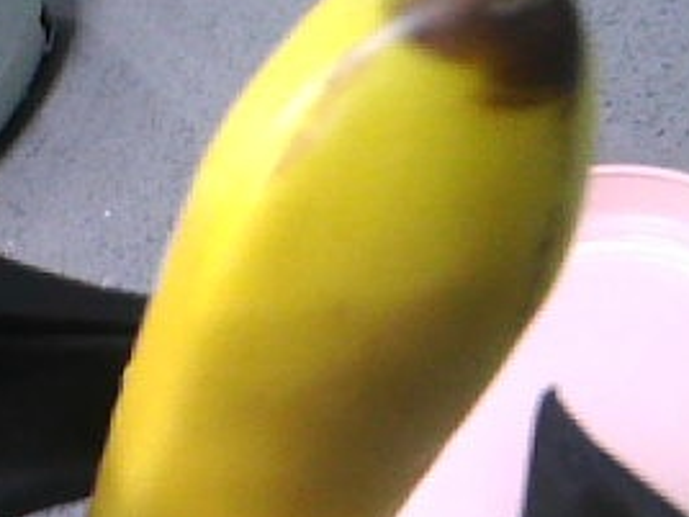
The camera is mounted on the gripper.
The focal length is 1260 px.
> How far does the camera sit from the surface at <235, 201>?
[a] 0.270 m [b] 0.121 m [c] 0.081 m [d] 0.181 m
b
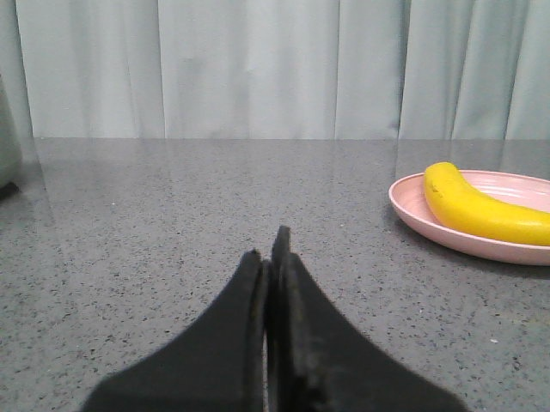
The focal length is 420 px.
> How far does the camera sit from the surface at <490, 331>?
[a] 0.052 m [b] 0.259 m [c] 0.151 m [d] 0.088 m
b
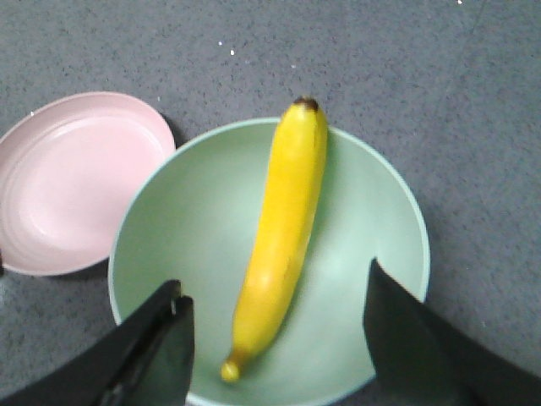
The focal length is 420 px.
> How far does the camera sit from the surface at <216, 189>?
[a] 0.954 m [b] 0.565 m [c] 0.334 m
c
